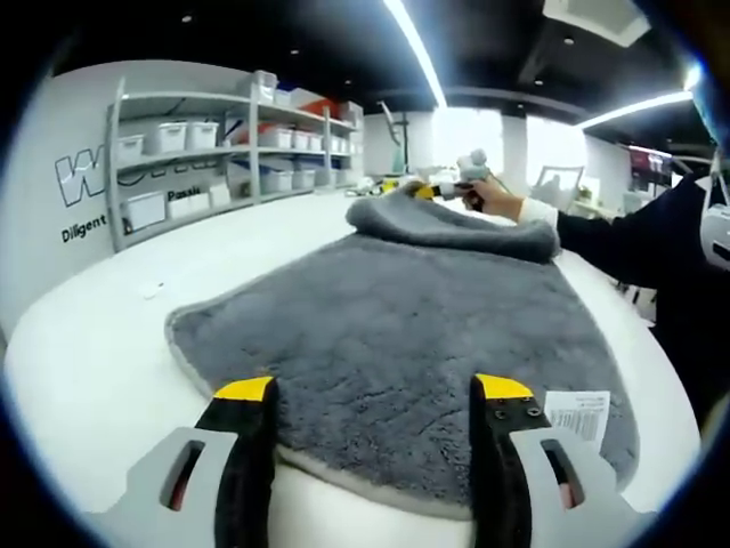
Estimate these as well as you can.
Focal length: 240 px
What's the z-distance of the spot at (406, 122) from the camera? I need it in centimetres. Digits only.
194
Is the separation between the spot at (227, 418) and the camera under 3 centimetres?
No
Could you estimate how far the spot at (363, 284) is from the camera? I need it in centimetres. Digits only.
24
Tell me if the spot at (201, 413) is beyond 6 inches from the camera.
No
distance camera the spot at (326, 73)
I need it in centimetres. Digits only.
308
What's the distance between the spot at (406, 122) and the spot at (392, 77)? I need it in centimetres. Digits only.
278
